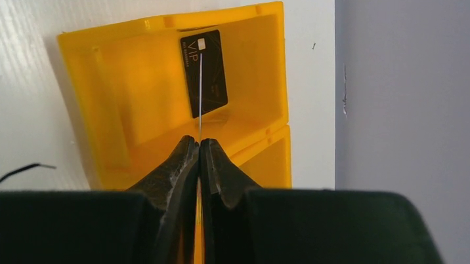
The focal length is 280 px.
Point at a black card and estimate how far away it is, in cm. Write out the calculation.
Location: (212, 74)
Opposite edges: (199, 34), (211, 111)
Size in pixels = √((211 - 199)² + (111 - 34)²) = 78 px
Real size ≈ 8.5 cm
Depth = focal length · real size / size in pixels = 280 · 8.5 / 78 = 30.5 cm
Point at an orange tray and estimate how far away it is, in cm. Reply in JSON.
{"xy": [106, 87], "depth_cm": 19.7}
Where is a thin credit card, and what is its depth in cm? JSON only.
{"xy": [199, 94], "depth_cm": 29.6}
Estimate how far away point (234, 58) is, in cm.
30.1
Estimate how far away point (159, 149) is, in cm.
25.5
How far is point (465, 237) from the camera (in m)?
0.45
